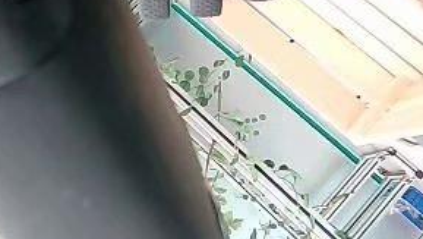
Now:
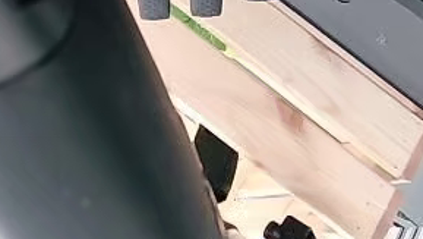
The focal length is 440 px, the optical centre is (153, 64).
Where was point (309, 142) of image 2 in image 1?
out of view
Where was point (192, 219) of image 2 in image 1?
on the gripper
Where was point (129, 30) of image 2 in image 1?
on the gripper
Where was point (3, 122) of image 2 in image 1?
on the gripper
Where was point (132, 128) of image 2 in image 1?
on the gripper
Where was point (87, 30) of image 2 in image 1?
on the gripper
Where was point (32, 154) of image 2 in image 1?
on the gripper
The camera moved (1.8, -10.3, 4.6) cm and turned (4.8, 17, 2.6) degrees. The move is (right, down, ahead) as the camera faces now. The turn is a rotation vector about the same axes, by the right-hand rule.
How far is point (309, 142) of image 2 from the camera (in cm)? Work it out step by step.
Same point in image 1: out of view, so can't triangulate
Estimated depth ~ 39.2 cm
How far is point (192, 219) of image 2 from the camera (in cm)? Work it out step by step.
Same point in image 1: it moves with the camera, so can't triangulate
Estimated depth ~ 8.8 cm
